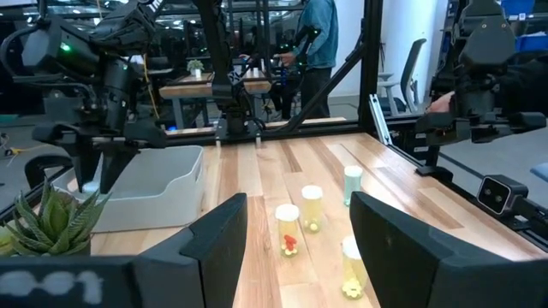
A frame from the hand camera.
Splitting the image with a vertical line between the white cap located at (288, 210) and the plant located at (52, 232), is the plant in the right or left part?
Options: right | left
left
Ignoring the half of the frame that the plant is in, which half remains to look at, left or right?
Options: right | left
right
